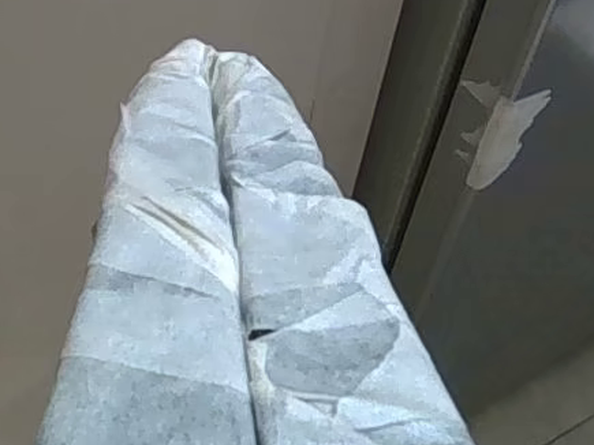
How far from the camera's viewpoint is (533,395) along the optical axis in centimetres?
138.0

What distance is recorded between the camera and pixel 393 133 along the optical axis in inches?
31.61

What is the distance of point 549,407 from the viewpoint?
1371mm

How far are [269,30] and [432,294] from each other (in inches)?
18.58

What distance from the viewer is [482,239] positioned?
882 mm

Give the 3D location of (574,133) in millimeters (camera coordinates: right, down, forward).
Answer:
(234, -80, 817)

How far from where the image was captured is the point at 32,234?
491 millimetres

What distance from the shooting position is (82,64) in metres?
0.430

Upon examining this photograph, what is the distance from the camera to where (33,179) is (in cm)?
46.3

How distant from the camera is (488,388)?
1275 mm

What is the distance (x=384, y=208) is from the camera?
0.870 meters

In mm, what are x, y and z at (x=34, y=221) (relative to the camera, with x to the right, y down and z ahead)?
(-148, 0, 487)

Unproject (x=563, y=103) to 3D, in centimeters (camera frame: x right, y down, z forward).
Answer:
(21.1, -9.9, 76.2)
